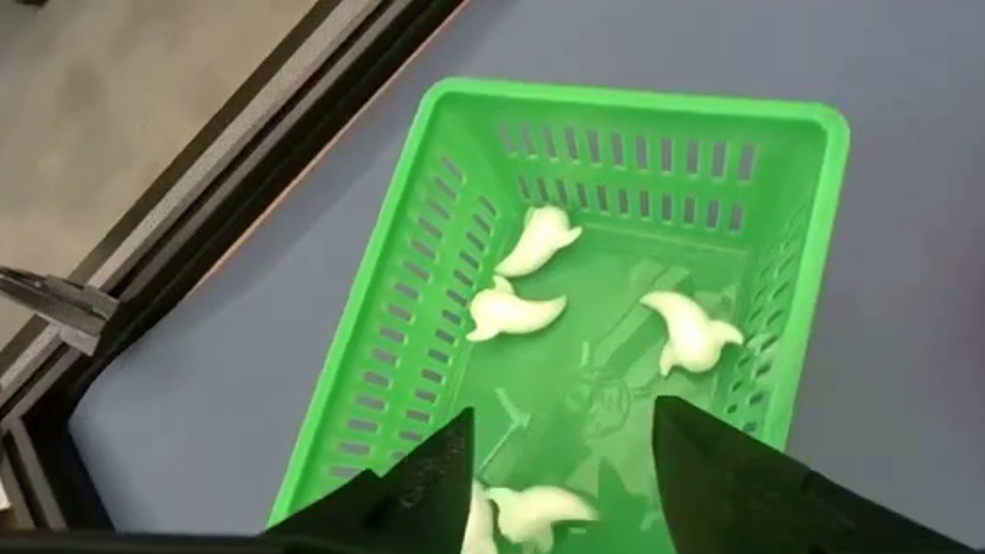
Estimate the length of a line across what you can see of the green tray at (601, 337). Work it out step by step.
True size ≈ 11.5 cm
Edges: (356, 271), (788, 428)
Size in pixels = √((788 − 356)² + (428 − 271)²) = 460 px
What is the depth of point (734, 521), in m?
0.075
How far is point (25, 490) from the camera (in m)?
0.234
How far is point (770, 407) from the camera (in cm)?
12.1
